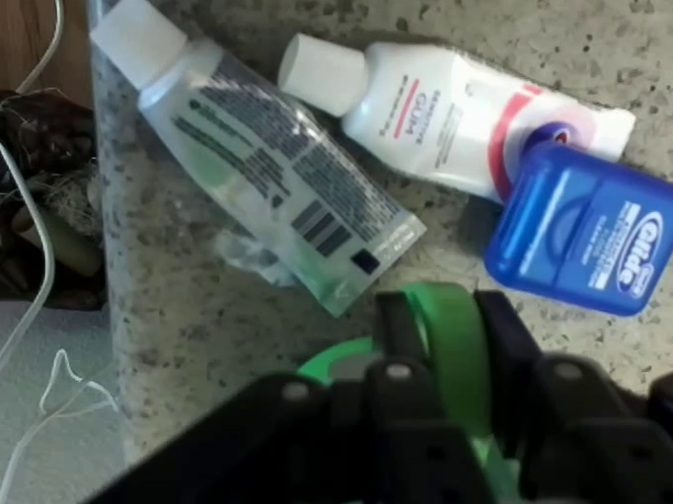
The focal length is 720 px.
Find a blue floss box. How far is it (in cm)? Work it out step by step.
Pixel: (592, 231)
Opposite edges: (561, 301), (616, 161)
Size in the image = √((616 - 561)² + (301 - 161)²) = 150 px
True size ≈ 4.0 cm
Distance = focal length × true size / size in the image = 720 × 4.0 / 150 = 19.2 cm
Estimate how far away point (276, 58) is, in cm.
19.2
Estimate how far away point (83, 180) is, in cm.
84.0
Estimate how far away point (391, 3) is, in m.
0.191
